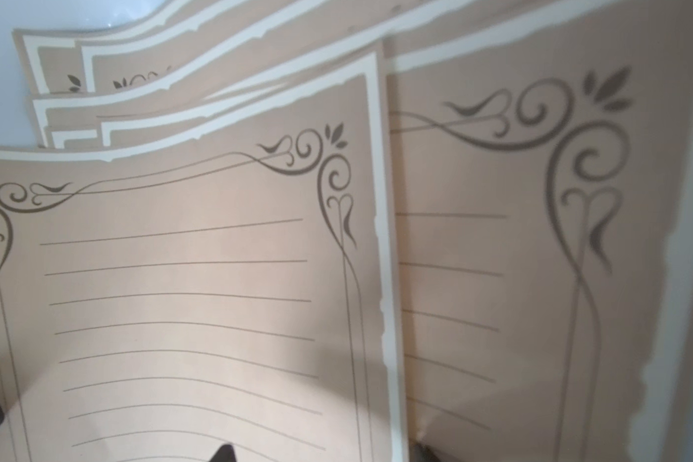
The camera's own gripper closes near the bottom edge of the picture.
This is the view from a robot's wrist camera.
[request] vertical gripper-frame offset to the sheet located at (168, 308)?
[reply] Around 0.014m up, I think.
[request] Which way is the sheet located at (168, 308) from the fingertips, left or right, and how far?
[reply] Close to 0.063m left.
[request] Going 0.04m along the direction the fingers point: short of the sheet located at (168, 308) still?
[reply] Yes
